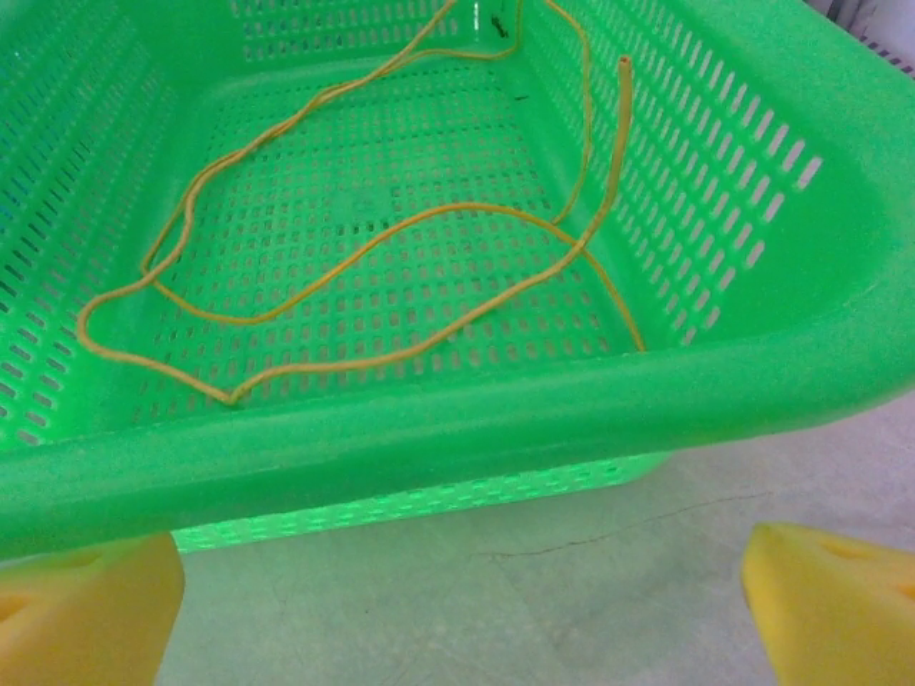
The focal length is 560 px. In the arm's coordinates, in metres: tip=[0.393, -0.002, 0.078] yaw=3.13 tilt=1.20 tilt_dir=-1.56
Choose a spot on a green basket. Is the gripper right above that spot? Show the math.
Green basket: at (754, 242)
Going straight down, the gripper lands at: (459, 556)
Error right in the picture ≈ 0.075 m
Error up in the picture ≈ 0.078 m
Picture right, in the arm's axes = (cos(yaw), sin(yaw)) = (cos(3.13), sin(3.13)) = (-1.000, 0.012)
Picture up, in the arm's axes = (-sin(yaw), cos(yaw)) = (-0.012, -1.000)
Move = error right · picture right + error up · picture up = 0.075 · (-1.000, 0.012) + 0.078 · (-0.012, -1.000) = (-0.076, -0.077) m
Target = tip + move = (0.393, -0.002) + (-0.076, -0.077) = (0.317, -0.079) m
Length of the move = √((-0.076)² + (-0.077)²) = 0.108 m
Lined up (within 0.02 m)? 0.108 ≥ 0.02, so no
